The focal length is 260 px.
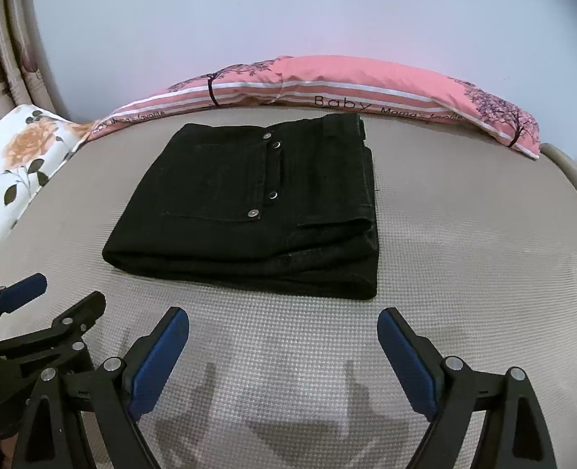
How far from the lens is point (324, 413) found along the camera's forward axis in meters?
0.140

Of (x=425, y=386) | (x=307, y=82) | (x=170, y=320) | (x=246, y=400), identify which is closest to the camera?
(x=425, y=386)

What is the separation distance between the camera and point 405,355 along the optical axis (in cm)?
8.3

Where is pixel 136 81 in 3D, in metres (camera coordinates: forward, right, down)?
(0.575, -0.456, -0.466)

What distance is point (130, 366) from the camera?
0.219 ft

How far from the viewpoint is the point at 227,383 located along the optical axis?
158 millimetres

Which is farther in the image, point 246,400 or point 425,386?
point 246,400

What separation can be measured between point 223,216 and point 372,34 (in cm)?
51.6

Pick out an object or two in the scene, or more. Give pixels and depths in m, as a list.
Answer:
- pants (251, 211): 0.223 m

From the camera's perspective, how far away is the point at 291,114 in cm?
39.9

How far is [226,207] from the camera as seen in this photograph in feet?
0.752

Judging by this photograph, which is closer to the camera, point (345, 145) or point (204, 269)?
point (204, 269)

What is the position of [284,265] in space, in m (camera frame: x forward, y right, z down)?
(0.191, -0.003, 0.023)

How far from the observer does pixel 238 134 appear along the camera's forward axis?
0.968 feet

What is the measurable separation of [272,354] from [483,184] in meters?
0.338

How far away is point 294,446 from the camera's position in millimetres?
127

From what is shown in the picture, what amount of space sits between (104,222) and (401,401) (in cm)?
37.5

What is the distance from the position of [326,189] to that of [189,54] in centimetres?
59.4
